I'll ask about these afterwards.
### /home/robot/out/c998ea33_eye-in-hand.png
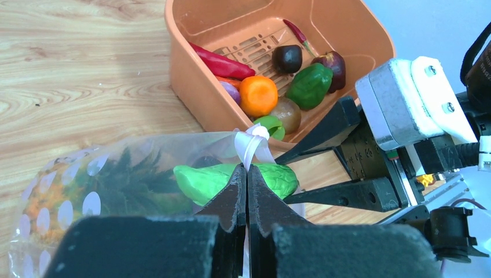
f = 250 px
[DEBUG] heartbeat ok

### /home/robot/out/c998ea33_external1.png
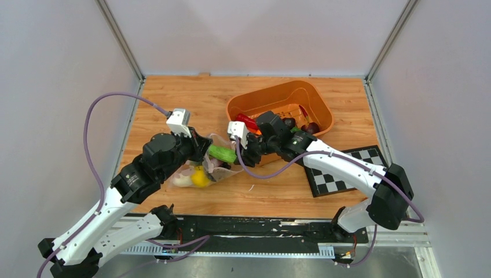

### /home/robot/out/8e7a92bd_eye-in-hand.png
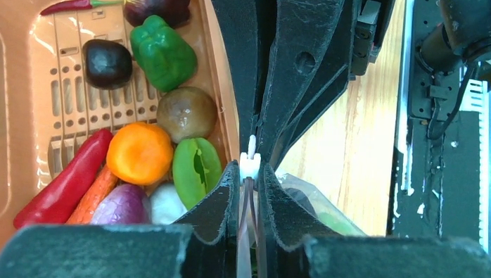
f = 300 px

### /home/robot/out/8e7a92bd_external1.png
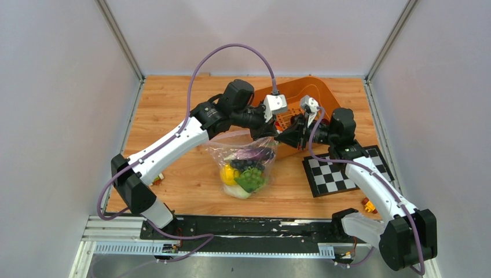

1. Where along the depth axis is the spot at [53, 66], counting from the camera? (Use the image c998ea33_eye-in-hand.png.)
38.8 centimeters
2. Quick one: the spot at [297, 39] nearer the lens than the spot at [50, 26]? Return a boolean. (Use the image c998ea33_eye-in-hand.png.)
false
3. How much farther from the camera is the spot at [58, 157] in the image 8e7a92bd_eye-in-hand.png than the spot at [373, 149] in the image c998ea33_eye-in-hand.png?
21.7 centimeters
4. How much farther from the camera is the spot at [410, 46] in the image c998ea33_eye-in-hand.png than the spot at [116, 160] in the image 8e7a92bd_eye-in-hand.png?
39.7 centimeters
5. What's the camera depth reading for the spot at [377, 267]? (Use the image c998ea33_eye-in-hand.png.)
3.1 centimeters
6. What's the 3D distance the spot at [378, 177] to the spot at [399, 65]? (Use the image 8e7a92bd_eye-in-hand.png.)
17.0 centimeters
